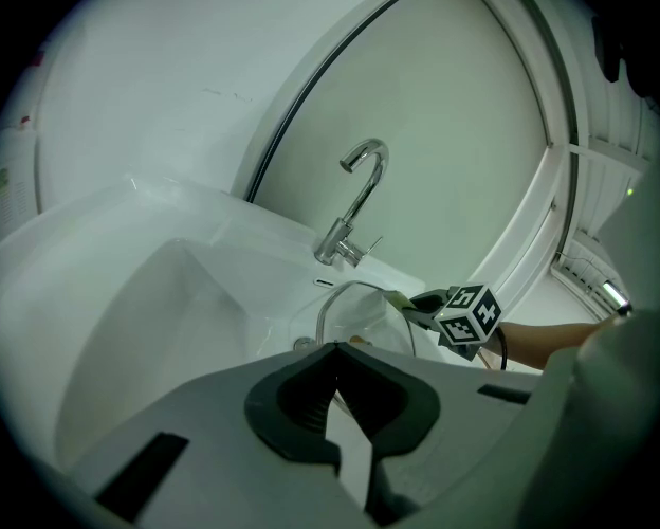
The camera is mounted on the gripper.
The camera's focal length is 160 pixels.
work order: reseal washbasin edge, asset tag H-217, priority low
- What's the additional depth of the spot at pixel (x=262, y=206) compared with the spot at pixel (x=238, y=177)?
- 16.3 cm
- Need the closer of the point at (x=363, y=317) and the spot at pixel (x=273, y=220) to the camera.
- the spot at pixel (x=273, y=220)
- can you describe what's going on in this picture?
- a gripper with dark fingers is reaching over a bathroom-style basin, with a round, clear item resting in it. someone's arm comes in from the right, next to another gripper with a cube covered in black and white markers. there's a big mirror on the wall behind.
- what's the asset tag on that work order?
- the asset tag is H-217.
- Is the spot at pixel (x=306, y=273) further back in the scene than the spot at pixel (x=286, y=158)? Answer yes or no.
- no
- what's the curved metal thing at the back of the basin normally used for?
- running water
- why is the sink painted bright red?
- it isn't, the sink is white
